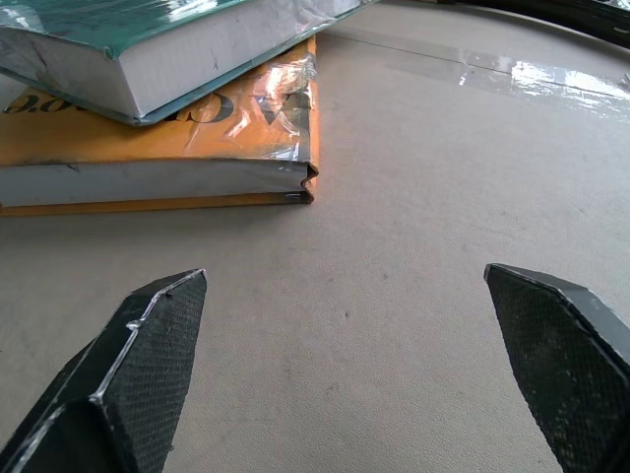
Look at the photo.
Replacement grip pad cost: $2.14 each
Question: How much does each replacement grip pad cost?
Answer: Each replacement grip pad costs $2.14.

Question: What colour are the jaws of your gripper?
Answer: The jaws of your gripper are black.

Question: Quick one: how much further out is the spot at pixel 368,79 than the orange book at pixel 148,148? Measure in mm. Just the number.
Answer: 114

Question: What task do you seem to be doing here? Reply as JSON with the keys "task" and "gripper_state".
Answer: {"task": "approaching or handling stacked books", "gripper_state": "open"}

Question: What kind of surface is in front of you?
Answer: It is a plain, flat, greyish-beige surface, with some clear shiny tape across its far part.

